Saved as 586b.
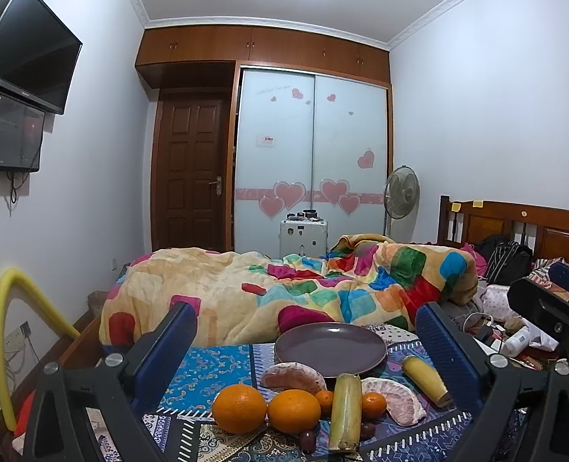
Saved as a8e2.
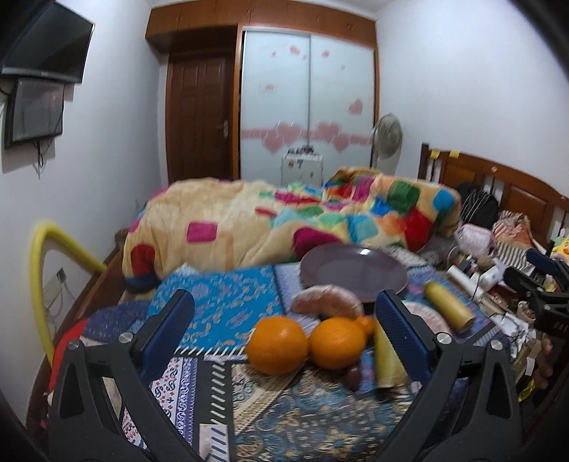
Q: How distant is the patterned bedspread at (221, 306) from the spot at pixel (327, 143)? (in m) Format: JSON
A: {"estimate_m": 2.14}
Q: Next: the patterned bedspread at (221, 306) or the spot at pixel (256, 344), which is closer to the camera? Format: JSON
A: {"estimate": "spot at pixel (256, 344)"}
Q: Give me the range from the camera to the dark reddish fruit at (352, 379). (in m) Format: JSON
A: {"estimate_m": 0.18}
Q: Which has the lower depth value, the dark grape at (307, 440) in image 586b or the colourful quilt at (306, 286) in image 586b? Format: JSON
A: {"estimate": "dark grape"}
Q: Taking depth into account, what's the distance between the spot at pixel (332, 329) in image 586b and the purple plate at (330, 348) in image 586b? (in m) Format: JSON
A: {"estimate_m": 0.06}
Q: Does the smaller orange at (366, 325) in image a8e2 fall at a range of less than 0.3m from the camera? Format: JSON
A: {"estimate": true}
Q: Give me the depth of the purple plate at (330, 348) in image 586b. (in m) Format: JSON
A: {"estimate_m": 0.44}
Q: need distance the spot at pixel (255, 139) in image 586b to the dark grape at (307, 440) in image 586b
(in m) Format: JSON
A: {"estimate_m": 2.25}
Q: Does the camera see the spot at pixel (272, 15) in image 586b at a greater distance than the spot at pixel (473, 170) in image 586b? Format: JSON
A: {"estimate": true}
